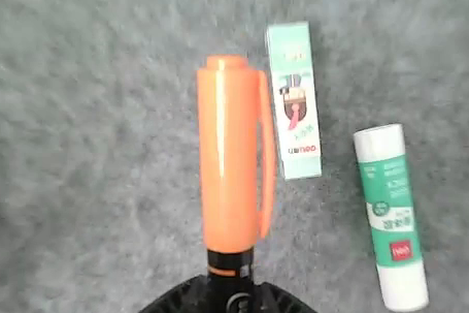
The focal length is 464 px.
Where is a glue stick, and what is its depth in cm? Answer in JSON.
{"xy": [390, 217], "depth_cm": 19.7}
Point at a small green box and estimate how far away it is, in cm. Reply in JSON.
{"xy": [293, 100], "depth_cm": 18.6}
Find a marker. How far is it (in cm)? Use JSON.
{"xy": [233, 167], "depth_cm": 11.2}
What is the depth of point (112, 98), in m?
0.193
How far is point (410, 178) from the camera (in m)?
0.214
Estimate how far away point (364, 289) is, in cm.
22.0
